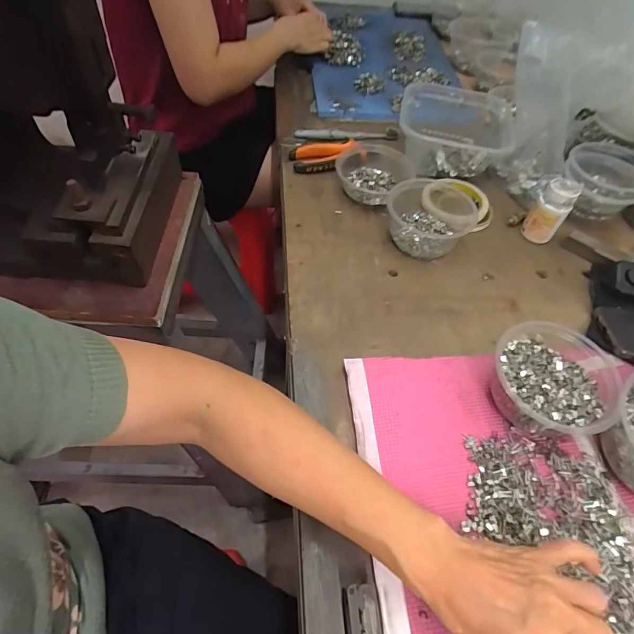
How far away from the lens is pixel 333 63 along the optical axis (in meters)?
0.818

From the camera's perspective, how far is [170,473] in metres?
0.895

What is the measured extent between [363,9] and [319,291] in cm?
85.7

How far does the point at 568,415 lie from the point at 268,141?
76.7cm

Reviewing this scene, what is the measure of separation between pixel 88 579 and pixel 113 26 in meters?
0.769

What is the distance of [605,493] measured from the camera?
1.252 ft

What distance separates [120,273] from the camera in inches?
20.59

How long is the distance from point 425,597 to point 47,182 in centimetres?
53.7

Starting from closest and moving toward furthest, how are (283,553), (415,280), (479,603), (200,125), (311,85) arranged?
(479,603) → (415,280) → (311,85) → (200,125) → (283,553)

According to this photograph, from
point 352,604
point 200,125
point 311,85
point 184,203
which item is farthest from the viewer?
point 200,125

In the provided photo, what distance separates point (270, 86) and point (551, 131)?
0.716 metres

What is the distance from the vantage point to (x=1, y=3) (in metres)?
0.332

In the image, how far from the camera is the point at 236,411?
31.4 centimetres

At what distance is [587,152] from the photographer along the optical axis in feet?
2.033

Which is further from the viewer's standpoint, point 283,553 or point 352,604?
point 283,553

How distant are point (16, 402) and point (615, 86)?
790 millimetres

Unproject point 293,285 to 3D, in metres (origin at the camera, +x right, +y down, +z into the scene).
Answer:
(-0.029, -0.039, 0.516)

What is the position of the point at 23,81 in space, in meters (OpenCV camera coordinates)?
(-0.271, -0.218, 0.383)

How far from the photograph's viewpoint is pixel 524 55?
0.589 m

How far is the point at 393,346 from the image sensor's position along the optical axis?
0.473 meters

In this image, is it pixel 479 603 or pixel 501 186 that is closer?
pixel 479 603

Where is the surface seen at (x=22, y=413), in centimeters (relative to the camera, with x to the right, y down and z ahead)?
(-15.8, 5.2, 22.2)
